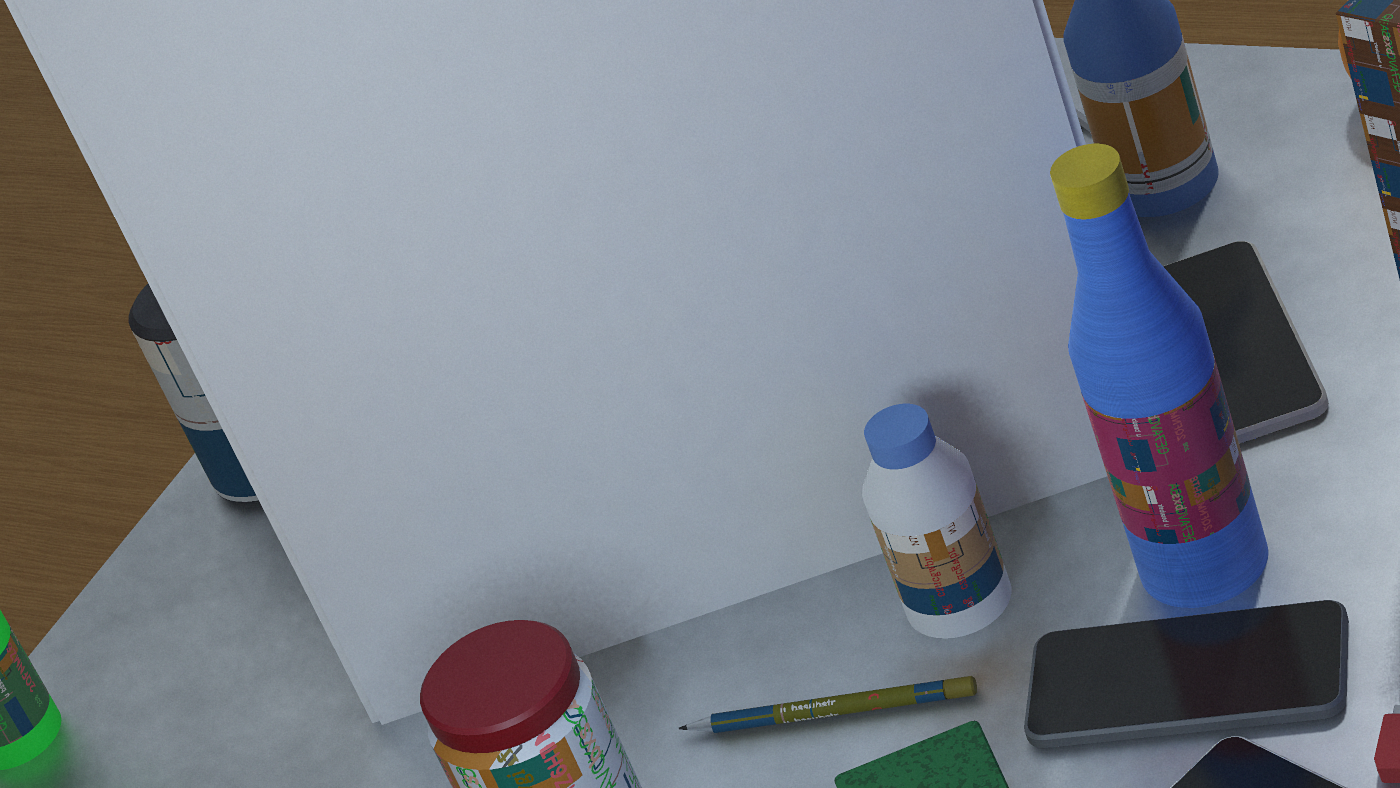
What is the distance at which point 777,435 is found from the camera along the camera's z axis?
1.661 m

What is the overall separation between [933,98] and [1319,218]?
1.056ft

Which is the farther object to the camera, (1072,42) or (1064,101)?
(1072,42)

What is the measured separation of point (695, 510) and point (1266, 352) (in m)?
0.290

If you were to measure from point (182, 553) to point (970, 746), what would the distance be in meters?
0.521

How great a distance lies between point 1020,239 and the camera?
1616 mm

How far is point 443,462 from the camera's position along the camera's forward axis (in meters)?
1.641

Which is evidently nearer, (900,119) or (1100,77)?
(900,119)

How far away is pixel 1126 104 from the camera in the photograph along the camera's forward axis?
5.923ft

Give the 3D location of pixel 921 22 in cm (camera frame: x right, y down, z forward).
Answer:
(9.6, -16.1, 154.3)

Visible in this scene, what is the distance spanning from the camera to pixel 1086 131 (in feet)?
6.320

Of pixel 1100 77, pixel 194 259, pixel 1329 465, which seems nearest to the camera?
pixel 194 259

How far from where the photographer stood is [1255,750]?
60.00 inches

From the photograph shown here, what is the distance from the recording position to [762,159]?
5.156 feet

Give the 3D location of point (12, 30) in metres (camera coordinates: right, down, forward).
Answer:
(-0.794, -0.420, 4.121)

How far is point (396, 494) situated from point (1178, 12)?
1910 millimetres

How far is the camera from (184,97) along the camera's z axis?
1.511 meters
